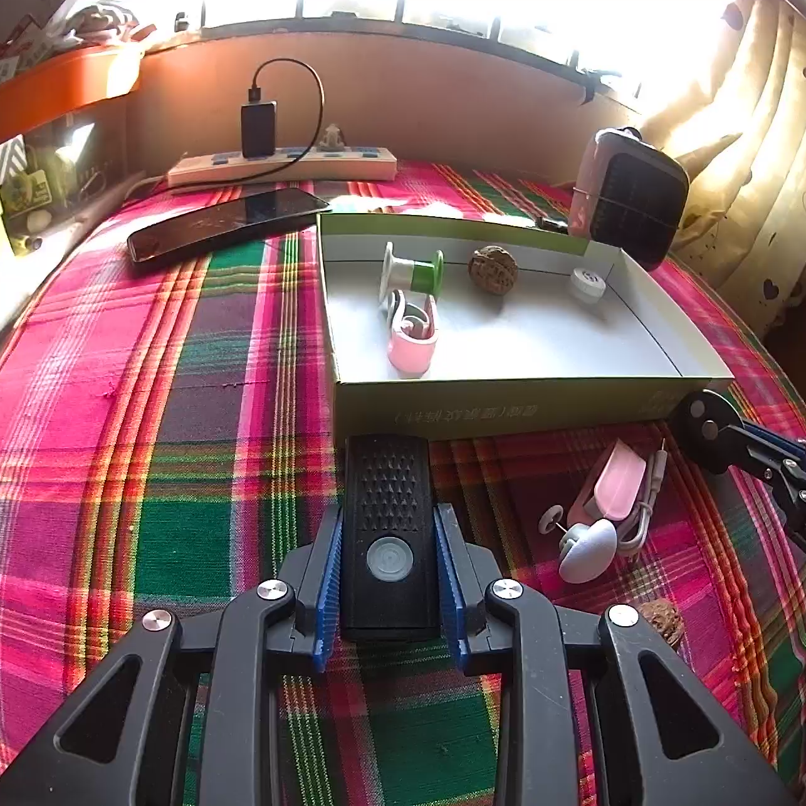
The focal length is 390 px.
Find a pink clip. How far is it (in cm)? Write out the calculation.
Pixel: (412, 326)
Endpoints: (390, 332), (438, 332)
Apparent size = 438 - 390 = 48 px
Actual size ≈ 2.2 cm
Depth = focal length * actual size / apparent size = 390 * 2.2 / 48 = 17.9 cm
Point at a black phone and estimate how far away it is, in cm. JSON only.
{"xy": [259, 215], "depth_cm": 25.6}
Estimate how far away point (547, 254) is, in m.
0.252
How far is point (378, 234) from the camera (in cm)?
22.4
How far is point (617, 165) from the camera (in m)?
0.243
